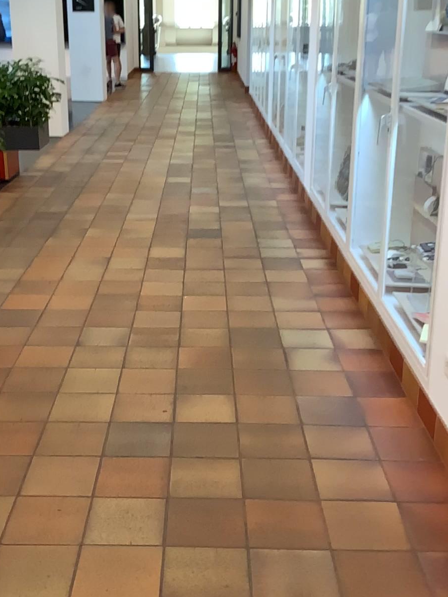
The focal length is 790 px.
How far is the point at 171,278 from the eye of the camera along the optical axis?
4.71 metres

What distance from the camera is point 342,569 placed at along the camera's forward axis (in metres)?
2.40

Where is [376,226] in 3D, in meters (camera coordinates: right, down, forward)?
(0.90, -0.43, 4.70)

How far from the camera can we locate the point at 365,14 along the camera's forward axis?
4478mm

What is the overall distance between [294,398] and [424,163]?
1.71 meters

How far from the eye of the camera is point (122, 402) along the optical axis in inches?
131

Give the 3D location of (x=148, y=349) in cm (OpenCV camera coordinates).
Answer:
(-36, 24, 382)

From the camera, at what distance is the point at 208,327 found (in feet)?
13.4

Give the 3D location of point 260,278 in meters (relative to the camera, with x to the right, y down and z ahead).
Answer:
(0.22, -0.12, 4.72)

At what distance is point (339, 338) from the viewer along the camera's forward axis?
3973 millimetres

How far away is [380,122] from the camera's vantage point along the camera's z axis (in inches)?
179

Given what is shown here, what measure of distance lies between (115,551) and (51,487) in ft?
1.33

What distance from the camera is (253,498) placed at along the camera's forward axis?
2.71 meters

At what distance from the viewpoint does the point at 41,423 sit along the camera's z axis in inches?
123
